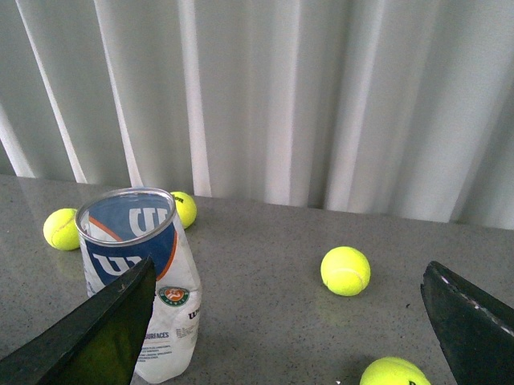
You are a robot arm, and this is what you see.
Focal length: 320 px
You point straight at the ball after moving 11 cm to the right and 23 cm down.
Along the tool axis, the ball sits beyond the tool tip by 24 cm.
